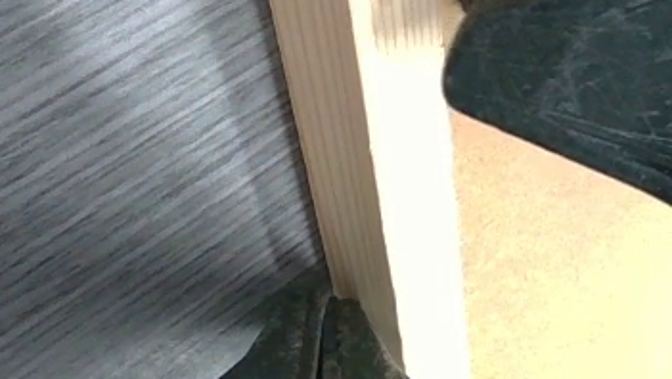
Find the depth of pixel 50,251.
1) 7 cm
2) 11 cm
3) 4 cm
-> 2)
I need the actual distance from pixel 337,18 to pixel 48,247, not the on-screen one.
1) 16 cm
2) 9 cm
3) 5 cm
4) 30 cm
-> 3)
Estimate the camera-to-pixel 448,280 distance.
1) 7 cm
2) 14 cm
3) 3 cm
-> 2)
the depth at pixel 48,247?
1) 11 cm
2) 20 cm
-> 1)
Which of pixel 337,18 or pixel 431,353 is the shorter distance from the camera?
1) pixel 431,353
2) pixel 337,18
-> 2)
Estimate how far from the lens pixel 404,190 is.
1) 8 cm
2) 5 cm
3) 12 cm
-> 3)
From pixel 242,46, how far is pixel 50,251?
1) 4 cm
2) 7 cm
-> 1)
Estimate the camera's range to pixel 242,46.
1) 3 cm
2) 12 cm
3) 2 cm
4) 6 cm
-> 2)
